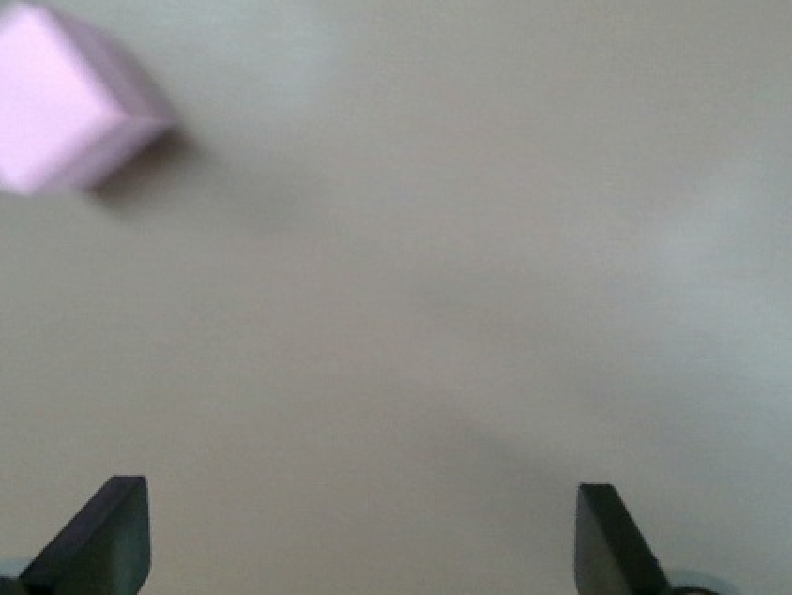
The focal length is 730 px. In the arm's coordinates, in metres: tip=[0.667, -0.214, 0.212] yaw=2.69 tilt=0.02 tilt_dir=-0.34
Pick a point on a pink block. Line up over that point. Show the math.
Pink block: at (42, 100)
Going straight down, the gripper lands at: (399, 326)
Gap right in the picture ~ -0.147 m
Gap up in the picture ~ 0.113 m
Picture right, in the arm's axes = (cos(yaw), sin(yaw)) = (cos(2.69), sin(2.69)) = (-0.900, 0.436)
Picture up, in the arm's axes = (-sin(yaw), cos(yaw)) = (-0.436, -0.900)
Move = gap right * picture right + gap up * picture up = -0.147 * (-0.900, 0.436) + 0.113 * (-0.436, -0.900) = (0.083, -0.166) m
Goal = tip + move = (0.667, -0.214) + (0.083, -0.166) = (0.750, -0.380) m
Distance to move = sqrt(0.083**2 + (-0.166)**2) = 0.186 m
Lined up before moving (within 0.02 m)? 0.186 >= 0.02, so no
